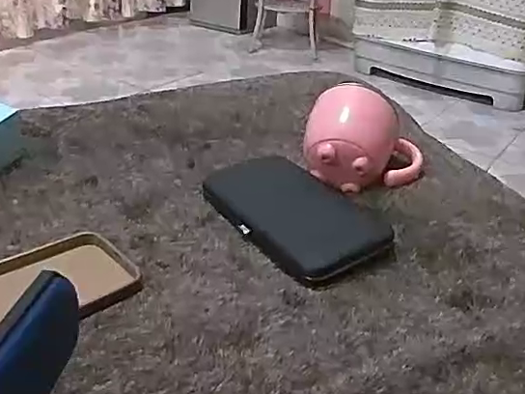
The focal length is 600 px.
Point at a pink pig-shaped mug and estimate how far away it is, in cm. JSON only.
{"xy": [353, 138], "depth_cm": 47.9}
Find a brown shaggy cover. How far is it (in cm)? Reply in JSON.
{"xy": [223, 365], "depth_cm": 30.4}
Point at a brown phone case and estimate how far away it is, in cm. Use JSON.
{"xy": [84, 272], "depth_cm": 36.7}
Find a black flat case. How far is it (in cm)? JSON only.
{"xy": [297, 218], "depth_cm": 42.6}
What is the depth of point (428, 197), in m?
0.48
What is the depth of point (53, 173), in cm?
47.3
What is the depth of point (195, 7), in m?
3.11
